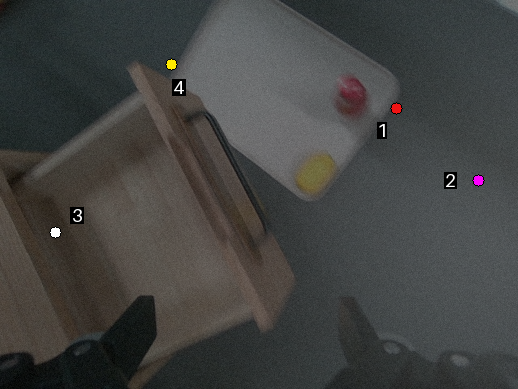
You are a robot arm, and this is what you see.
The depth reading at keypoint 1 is 54.0 cm.
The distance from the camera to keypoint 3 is 44.7 cm.
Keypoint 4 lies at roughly 63.4 cm from the camera.
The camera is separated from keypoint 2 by 52.0 cm.
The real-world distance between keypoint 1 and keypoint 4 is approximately 44.4 cm.
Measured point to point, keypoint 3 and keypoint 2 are 67.3 cm apart.
